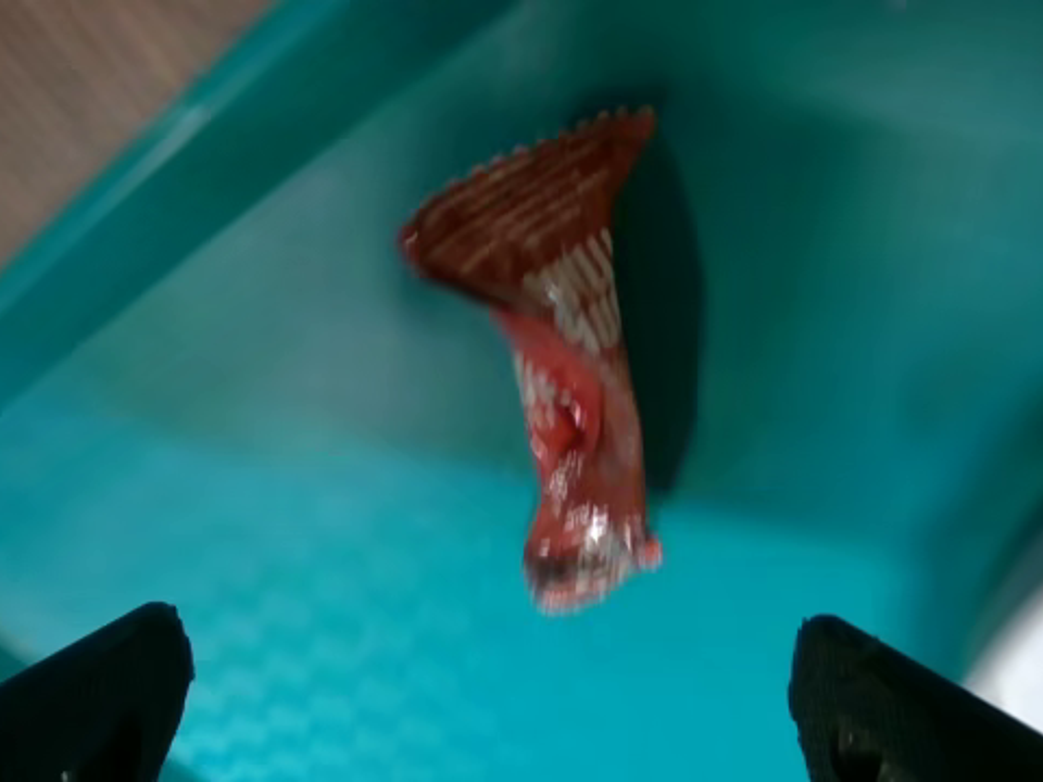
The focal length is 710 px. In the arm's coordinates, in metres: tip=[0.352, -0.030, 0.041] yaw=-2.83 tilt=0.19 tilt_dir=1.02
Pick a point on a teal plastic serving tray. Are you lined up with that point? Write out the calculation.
Teal plastic serving tray: pixel (200, 426)
Spot straight below the gripper: (522, 443)
Error right in the image: about -0.067 m
Error up in the image: about -0.006 m (measured parallel to the ground, though from here the point appears above the landing spot)
Image right, in the arm's axes = (cos(yaw), sin(yaw)) = (cos(-2.83), sin(-2.83)) = (-0.952, -0.307)
Image up, in the arm's axes = (-sin(yaw), cos(yaw)) = (0.307, -0.952)
Move = error right * image right + error up * image up = -0.067 * (-0.952, -0.307) + (-0.006) * (0.307, -0.952) = (0.062, 0.026) m
Target = tip + move = (0.352, -0.030) + (0.062, 0.026) = (0.414, -0.004) m
Distance to move = sqrt(0.062^2 + 0.026^2) = 0.067 m
Lined up (within 0.02 m)? 0.067 >= 0.02, so no
